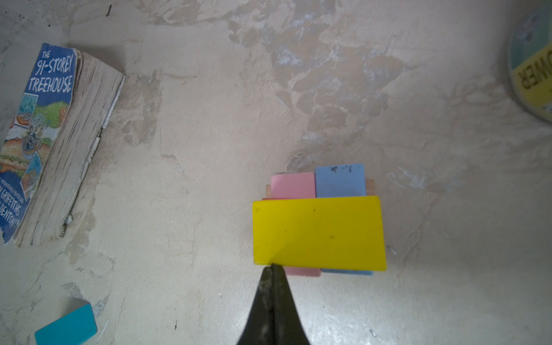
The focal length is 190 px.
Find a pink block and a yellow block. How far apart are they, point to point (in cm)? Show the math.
Pink block: at (290, 186), depth ≈ 12.8 cm
Yellow block: at (326, 233), depth ≈ 9.0 cm
Difference in the image plane ≈ 2.2 cm
Depth difference = 12.8 - 9.0 = 3.8 cm
Distance = √(difference in the image plane² + depth difference²) = √(2.2² + 3.8²) = 4.4 cm
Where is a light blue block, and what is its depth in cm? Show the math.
Pixel: (340, 180)
Edges: (315, 182), (364, 179)
Size in the image = √((364 - 315)² + (182 - 179)²) = 49 px
Physical size ≈ 2.9 cm
Depth = focal length × physical size / size in the image = 190 × 2.9 / 49 = 11.2 cm
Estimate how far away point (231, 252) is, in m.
0.165
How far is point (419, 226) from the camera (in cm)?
13.0
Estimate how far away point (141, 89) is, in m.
0.219
